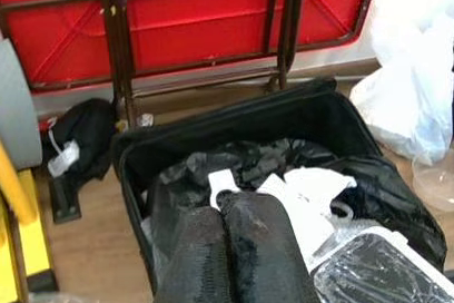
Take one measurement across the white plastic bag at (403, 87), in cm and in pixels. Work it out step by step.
Actual span ≈ 33.1 cm
Edge pixels: (398, 153), (408, 23)
Span in pixels = √((408 - 398)² + (153 - 23)²) = 130 px
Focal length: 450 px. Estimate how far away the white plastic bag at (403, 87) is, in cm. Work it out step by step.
Distance = focal length · actual span / span in pixels = 450 · 33.1 / 130 = 114.6 cm
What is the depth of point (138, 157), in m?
0.854
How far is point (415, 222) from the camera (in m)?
0.806
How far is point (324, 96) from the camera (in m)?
0.917
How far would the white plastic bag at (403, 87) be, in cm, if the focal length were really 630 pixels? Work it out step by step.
Distance = focal length · actual span / span in pixels = 630 · 33.1 / 130 = 160.4 cm
